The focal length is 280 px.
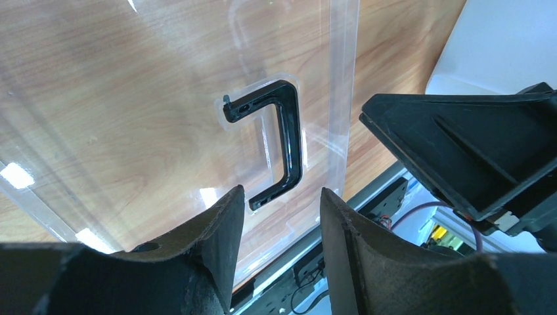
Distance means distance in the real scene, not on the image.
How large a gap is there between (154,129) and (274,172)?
9.7 cm

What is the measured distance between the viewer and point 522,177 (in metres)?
0.13

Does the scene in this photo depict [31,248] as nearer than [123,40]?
Yes

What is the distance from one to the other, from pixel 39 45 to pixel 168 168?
2.92 inches

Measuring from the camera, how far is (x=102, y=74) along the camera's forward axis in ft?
0.36

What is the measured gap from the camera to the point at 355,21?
0.18 metres

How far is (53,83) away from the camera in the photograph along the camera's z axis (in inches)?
4.04

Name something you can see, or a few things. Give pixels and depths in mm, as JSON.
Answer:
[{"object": "handle", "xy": [291, 140], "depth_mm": 163}]

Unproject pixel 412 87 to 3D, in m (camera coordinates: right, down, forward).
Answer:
(0.127, -0.072, 0.278)

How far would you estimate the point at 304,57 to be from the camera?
172 millimetres

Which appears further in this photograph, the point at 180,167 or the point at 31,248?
the point at 180,167

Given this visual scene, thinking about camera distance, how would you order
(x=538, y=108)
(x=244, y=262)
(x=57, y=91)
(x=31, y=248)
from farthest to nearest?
(x=244, y=262)
(x=538, y=108)
(x=57, y=91)
(x=31, y=248)

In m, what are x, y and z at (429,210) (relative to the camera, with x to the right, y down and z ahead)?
(0.290, 0.099, 0.559)

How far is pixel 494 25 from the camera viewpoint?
24.0 cm

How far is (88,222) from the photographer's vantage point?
0.14 m

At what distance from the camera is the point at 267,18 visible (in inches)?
5.63

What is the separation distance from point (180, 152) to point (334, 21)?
0.12 m

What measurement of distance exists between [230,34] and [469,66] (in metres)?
0.23
